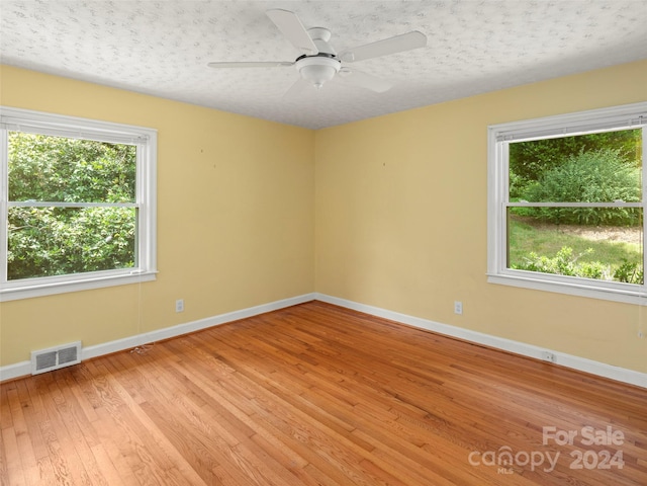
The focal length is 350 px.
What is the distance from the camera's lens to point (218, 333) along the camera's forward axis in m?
3.94

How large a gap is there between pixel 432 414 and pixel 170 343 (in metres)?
2.65

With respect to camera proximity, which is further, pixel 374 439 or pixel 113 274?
pixel 113 274

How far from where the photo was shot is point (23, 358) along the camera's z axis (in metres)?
2.93

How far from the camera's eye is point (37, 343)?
3.01 meters

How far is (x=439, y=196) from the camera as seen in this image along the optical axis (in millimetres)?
3889

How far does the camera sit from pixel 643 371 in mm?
2734

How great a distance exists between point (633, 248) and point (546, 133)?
1.19 meters

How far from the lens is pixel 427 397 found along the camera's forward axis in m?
2.61

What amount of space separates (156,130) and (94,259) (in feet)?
4.68

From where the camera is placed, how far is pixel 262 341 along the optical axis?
12.1ft

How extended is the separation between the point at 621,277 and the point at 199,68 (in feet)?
12.8

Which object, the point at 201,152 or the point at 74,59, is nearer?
the point at 74,59

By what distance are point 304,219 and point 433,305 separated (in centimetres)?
220

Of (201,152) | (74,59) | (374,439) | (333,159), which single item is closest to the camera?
(374,439)

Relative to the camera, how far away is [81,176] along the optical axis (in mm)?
3246

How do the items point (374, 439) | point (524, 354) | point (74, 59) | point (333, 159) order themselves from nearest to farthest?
point (374, 439) < point (74, 59) < point (524, 354) < point (333, 159)

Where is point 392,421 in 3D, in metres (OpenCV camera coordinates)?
(0.46, 1.17, 2.31)

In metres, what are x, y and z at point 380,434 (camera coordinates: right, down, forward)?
(0.35, 1.19, 2.18)

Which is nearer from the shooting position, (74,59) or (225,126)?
(74,59)

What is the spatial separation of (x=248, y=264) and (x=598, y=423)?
12.0 feet

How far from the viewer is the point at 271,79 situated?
311cm

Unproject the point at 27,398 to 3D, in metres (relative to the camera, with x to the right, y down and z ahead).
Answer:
(-2.18, 1.14, 2.59)
